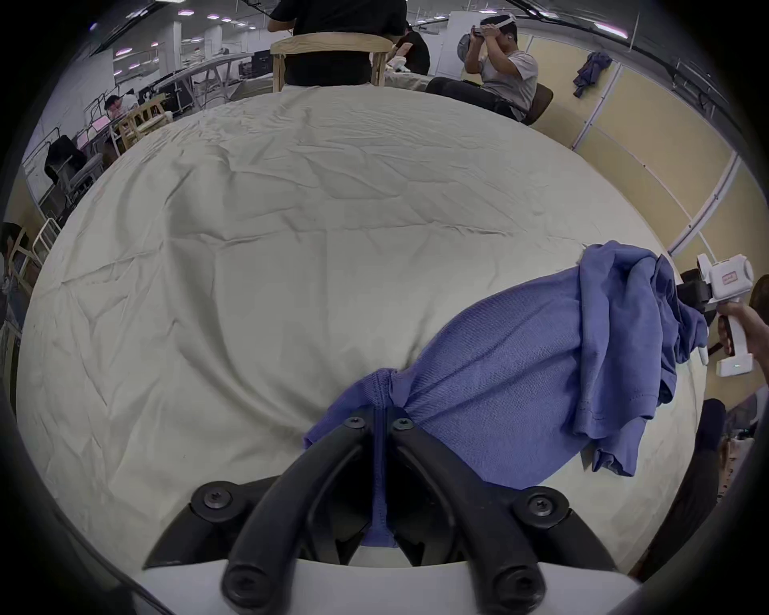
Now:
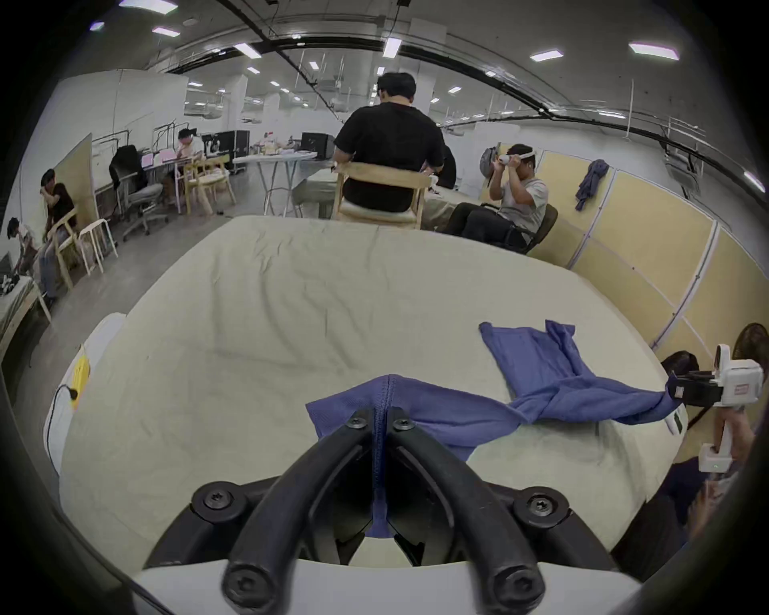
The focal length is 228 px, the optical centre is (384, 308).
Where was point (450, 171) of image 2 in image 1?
[422, 60]
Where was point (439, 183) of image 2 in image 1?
[407, 66]
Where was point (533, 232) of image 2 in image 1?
[524, 109]
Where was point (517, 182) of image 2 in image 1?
[497, 52]
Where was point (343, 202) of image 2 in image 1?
[284, 87]
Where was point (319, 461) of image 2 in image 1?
on the gripper
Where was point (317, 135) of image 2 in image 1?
[268, 52]
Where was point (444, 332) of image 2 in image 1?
[400, 156]
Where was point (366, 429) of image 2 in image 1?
on the gripper
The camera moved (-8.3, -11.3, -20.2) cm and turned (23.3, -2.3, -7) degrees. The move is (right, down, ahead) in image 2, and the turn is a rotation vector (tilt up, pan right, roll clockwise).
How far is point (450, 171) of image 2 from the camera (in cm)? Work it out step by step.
In image 1: (422, 60)
Lens distortion: too large to triangulate
Depth by eye ≈ 265.8 cm
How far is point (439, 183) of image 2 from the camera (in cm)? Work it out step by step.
In image 1: (407, 66)
Lens distortion: too large to triangulate
Depth by eye ≈ 274.0 cm
